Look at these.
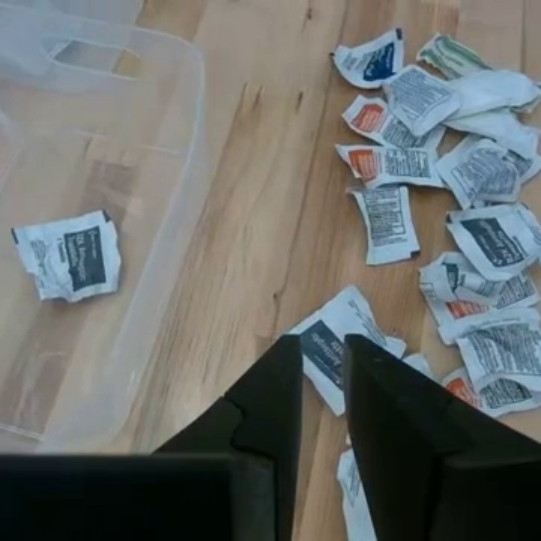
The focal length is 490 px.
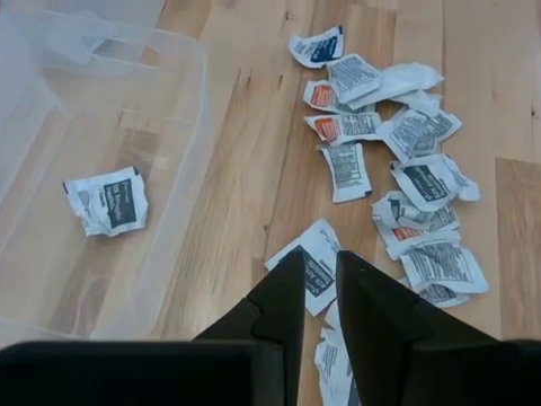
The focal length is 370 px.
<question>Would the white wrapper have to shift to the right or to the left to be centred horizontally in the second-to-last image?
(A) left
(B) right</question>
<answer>A</answer>
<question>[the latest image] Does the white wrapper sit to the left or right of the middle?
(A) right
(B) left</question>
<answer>A</answer>
